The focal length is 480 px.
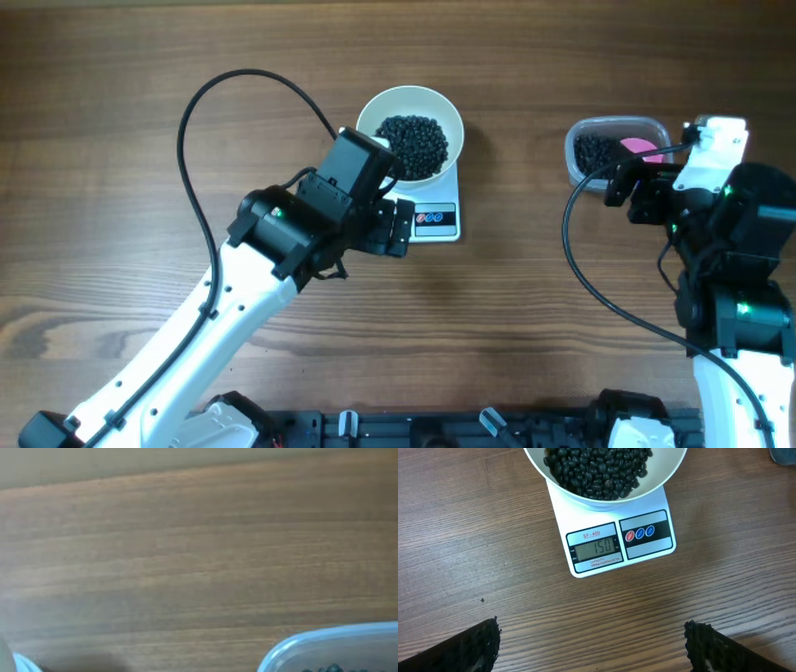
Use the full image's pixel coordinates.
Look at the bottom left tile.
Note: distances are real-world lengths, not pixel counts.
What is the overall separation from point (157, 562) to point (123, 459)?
0.541ft

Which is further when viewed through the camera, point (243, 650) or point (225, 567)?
point (225, 567)

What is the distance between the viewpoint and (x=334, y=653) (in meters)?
0.324

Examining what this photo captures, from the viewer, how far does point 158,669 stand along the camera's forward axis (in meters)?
0.421

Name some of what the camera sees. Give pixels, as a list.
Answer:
- clear tub (385,634)

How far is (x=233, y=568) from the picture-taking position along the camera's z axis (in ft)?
1.556

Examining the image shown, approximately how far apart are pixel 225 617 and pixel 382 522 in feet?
0.615

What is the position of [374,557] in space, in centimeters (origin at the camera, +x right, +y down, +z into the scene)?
(16.9, -0.3, 43.9)

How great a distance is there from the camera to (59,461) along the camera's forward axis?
0.619 meters

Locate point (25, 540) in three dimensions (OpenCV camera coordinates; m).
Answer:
(-0.188, -0.020, 0.577)

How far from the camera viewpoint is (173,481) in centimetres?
58.7

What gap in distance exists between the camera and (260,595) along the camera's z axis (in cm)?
44.4

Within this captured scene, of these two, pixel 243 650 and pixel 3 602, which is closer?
pixel 243 650

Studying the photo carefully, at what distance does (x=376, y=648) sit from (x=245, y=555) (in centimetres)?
19.3

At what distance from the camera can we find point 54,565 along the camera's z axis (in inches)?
21.26

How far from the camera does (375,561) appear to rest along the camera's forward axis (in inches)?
17.10

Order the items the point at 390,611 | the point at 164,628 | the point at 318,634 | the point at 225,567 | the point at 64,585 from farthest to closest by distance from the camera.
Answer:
the point at 64,585 → the point at 225,567 → the point at 164,628 → the point at 390,611 → the point at 318,634

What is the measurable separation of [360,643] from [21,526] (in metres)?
0.430
